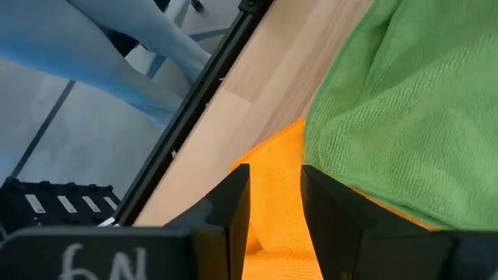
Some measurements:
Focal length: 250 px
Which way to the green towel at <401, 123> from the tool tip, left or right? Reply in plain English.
With the gripper as reference, the green towel sits to the right.
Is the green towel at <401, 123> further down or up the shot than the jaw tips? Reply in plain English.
The green towel at <401, 123> is further up in the shot.
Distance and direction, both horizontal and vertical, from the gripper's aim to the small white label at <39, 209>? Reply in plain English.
The horizontal and vertical correction to target the small white label at <39, 209> is 0.318 m left and 0.168 m down.
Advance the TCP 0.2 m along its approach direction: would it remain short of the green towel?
no
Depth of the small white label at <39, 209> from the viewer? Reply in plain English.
The small white label at <39, 209> sits 0.367 m from the camera.
